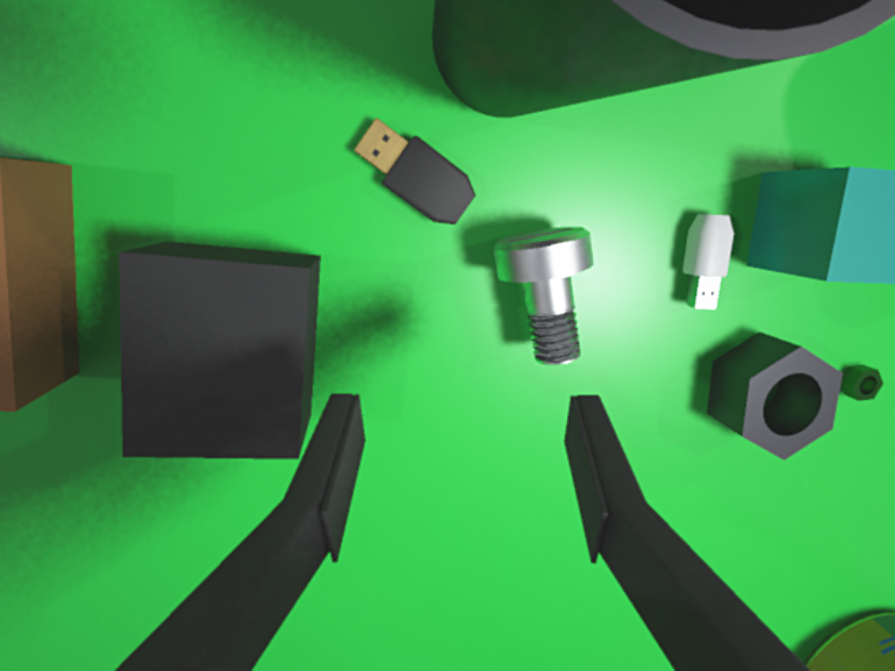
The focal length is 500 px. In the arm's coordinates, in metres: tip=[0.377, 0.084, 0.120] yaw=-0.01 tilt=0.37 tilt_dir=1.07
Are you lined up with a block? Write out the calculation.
Block: at (216, 351)
Going straight down, the gripper lands at: (432, 339)
Gap right in the picture: about -0.061 m
Gap up in the picture: about 0.008 m (measured in the arm's xy plane; from this camera angle, the point appears below the landing spot)
Picture right, in the arm's axes = (cos(yaw), sin(yaw)) = (cos(-0.01), sin(-0.01)) = (1.000, -0.010)
Picture up, in the arm's axes = (-sin(yaw), cos(yaw)) = (0.010, 1.000)
Move = gap right * picture right + gap up * picture up = -0.061 * (1.000, -0.010) + 0.008 * (0.010, 1.000) = (-0.061, 0.009) m
Target = tip + move = (0.377, 0.084) + (-0.061, 0.009) = (0.316, 0.093) m
Length of the move = sqrt((-0.061)^2 + 0.009^2) = 0.062 m
Lined up (within 0.02 m)? 0.062 >= 0.02, so no
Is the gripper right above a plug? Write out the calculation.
Plug: at (418, 173)
Going straight down, the gripper lands at: (432, 339)
Gap right in the picture: about -0.005 m
Gap up in the picture: about 0.056 m
Picture right, in the arm's axes = (cos(yaw), sin(yaw)) = (cos(-0.01), sin(-0.01)) = (1.000, -0.010)
Picture up, in the arm's axes = (-sin(yaw), cos(yaw)) = (0.010, 1.000)
Move = gap right * picture right + gap up * picture up = -0.005 * (1.000, -0.010) + 0.056 * (0.010, 1.000) = (-0.004, 0.056) m
Target = tip + move = (0.377, 0.084) + (-0.004, 0.056) = (0.373, 0.140) m
Length of the move = sqrt((-0.004)^2 + 0.056^2) = 0.056 m
Lined up (within 0.02 m)? 0.056 >= 0.02, so no
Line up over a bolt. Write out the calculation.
Bolt: at (551, 294)
Going straight down, the gripper lands at: (432, 339)
Gap right in the picture: about 0.034 m
Gap up in the picture: about 0.019 m
Picture right, in the arm's axes = (cos(yaw), sin(yaw)) = (cos(-0.01), sin(-0.01)) = (1.000, -0.010)
Picture up, in the arm's axes = (-sin(yaw), cos(yaw)) = (0.010, 1.000)
Move = gap right * picture right + gap up * picture up = 0.034 * (1.000, -0.010) + 0.019 * (0.010, 1.000) = (0.034, 0.019) m
Target = tip + move = (0.377, 0.084) + (0.034, 0.019) = (0.411, 0.103) m
Length of the move = sqrt(0.034^2 + 0.019^2) = 0.039 m
Already lined up (within 0.02 m)? 0.039 >= 0.02, so no
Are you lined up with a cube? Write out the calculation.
Cube: at (843, 223)
Going straight down, the gripper lands at: (432, 339)
Gap right in the picture: about 0.123 m
Gap up in the picture: about 0.041 m
Picture right, in the arm's axes = (cos(yaw), sin(yaw)) = (cos(-0.01), sin(-0.01)) = (1.000, -0.010)
Picture up, in the arm's axes = (-sin(yaw), cos(yaw)) = (0.010, 1.000)
Move = gap right * picture right + gap up * picture up = 0.123 * (1.000, -0.010) + 0.041 * (0.010, 1.000) = (0.123, 0.040) m
Target = tip + move = (0.377, 0.084) + (0.123, 0.040) = (0.500, 0.124) m
Length of the move = sqrt(0.123^2 + 0.040^2) = 0.129 m
Lined up (within 0.02 m)? 0.129 >= 0.02, so no
